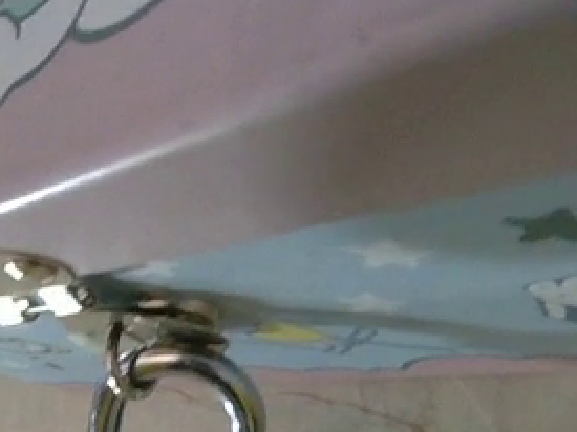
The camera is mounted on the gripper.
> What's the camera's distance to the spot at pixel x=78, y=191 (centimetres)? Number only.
5.7
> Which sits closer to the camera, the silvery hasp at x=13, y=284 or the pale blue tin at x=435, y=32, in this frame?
pale blue tin
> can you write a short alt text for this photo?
close-up of a metal clasp and ring on a pastel, star-patterned container.
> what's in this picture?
it's a blurry close-up of a shiny pink and pale blue surface decorated with stars and cartoon-like shapes, with a silvery metal clasp and ring at the lower left.
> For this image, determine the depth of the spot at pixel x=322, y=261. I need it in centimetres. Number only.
7.0
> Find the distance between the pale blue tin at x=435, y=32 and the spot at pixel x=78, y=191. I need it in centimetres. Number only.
2.8
